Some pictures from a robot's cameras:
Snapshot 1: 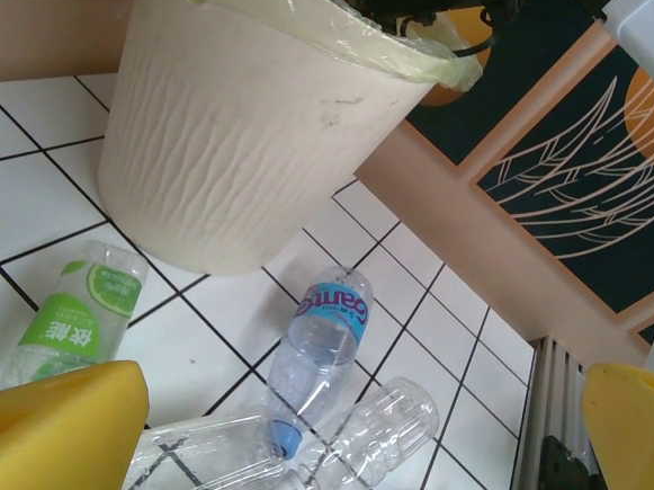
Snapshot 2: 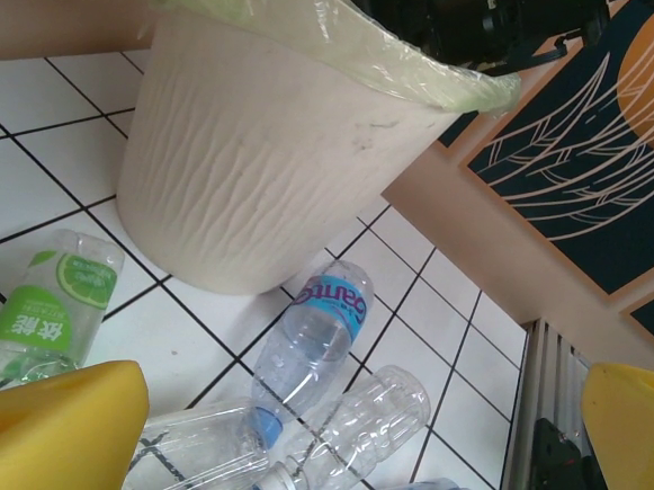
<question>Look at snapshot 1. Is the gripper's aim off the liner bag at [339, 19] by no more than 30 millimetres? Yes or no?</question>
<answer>no</answer>
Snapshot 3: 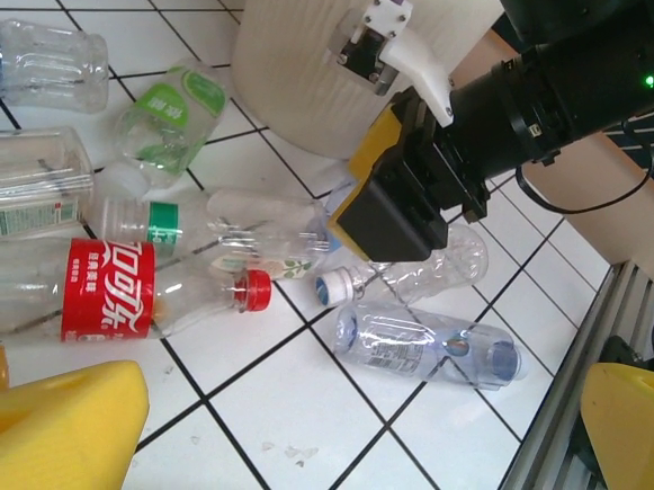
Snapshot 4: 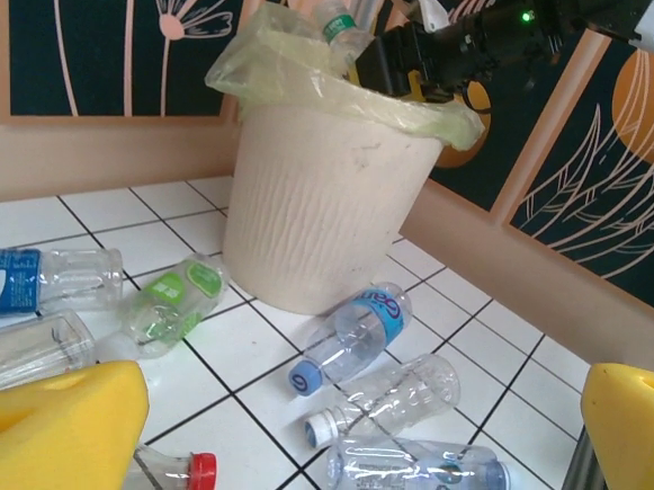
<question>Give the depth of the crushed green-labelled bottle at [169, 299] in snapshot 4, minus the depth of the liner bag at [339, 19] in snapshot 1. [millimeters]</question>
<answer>183</answer>
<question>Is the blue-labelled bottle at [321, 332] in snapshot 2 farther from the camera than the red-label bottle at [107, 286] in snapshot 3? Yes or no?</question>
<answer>yes</answer>
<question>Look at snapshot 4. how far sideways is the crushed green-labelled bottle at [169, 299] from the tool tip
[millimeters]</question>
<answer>left 191</answer>
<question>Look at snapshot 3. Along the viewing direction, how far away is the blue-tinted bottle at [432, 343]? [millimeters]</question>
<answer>353</answer>
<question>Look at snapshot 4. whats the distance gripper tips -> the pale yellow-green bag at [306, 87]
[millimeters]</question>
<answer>388</answer>
